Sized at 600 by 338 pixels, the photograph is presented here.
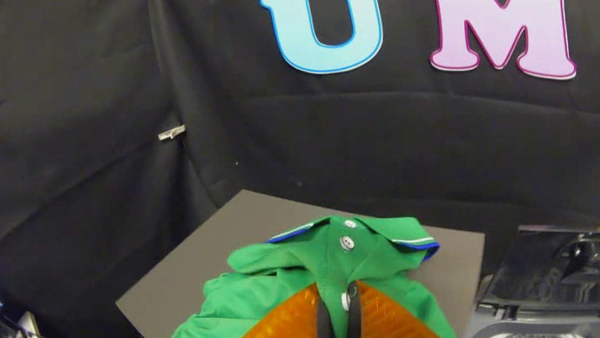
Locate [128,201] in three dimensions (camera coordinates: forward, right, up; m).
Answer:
(0.870, -0.657, -0.140)

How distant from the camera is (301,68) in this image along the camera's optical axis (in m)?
0.691

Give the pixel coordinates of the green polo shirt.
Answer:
(268,287)

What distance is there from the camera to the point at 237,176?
1079mm

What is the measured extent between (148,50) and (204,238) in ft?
2.850

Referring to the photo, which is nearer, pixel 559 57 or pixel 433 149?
pixel 559 57

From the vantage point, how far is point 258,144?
0.930m

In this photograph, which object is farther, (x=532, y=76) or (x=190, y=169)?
(x=190, y=169)

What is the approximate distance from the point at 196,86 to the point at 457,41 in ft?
2.782

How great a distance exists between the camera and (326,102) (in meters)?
0.719

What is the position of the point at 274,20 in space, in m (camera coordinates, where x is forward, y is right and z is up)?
(0.633, -0.086, 0.457)

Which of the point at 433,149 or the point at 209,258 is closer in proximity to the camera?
the point at 209,258

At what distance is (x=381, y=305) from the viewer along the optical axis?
10.7cm

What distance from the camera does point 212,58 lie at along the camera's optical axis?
79.8cm

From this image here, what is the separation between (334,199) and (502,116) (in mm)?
615

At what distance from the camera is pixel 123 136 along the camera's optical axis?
0.815 m

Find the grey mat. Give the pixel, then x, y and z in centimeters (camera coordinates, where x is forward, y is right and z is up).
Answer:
(191,264), at (35.0, -16.2, -15.5)

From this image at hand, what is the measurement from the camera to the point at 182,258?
364 mm

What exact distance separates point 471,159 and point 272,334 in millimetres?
707
